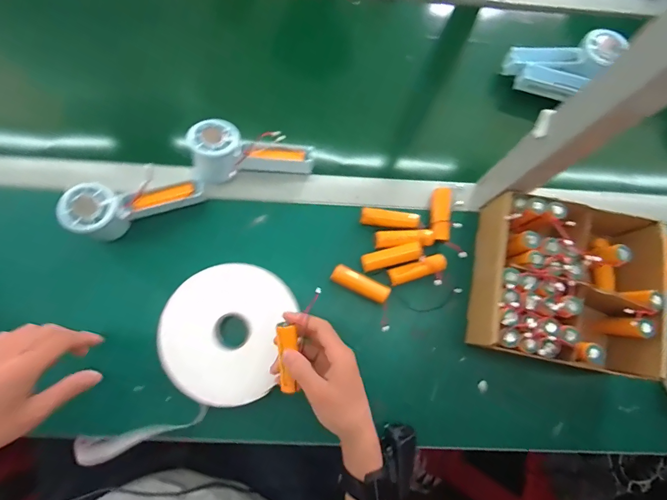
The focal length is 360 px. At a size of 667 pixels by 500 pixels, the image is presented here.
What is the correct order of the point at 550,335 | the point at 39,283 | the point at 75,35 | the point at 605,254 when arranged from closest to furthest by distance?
the point at 550,335 < the point at 605,254 < the point at 39,283 < the point at 75,35

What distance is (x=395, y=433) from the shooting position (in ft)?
1.308

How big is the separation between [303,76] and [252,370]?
86.7 centimetres

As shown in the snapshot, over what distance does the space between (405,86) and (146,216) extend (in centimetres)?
82.7

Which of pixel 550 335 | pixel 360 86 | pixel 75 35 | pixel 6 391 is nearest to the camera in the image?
pixel 6 391

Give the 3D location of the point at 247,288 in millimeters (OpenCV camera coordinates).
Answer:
(-104, 46, 440)

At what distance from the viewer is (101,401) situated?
1.399 ft

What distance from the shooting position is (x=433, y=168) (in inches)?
41.38

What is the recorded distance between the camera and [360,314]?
18.01 inches

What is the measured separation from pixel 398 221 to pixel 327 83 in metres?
0.725

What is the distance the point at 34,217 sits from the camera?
19.53 inches

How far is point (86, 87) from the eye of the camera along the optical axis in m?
1.620

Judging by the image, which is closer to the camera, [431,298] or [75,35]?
[431,298]

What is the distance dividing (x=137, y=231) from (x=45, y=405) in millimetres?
223

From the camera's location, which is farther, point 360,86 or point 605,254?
point 360,86

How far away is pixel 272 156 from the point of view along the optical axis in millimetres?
468

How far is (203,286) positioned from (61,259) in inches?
8.65

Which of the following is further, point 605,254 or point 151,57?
point 151,57

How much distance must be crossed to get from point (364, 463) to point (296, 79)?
38.51 inches

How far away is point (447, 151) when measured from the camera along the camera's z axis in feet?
3.340

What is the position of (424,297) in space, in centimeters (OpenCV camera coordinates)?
(11.4, 6.0, 45.9)

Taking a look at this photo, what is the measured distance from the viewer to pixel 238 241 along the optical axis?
1.619 feet

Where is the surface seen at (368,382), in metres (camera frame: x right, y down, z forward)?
(0.043, 0.161, 0.441)
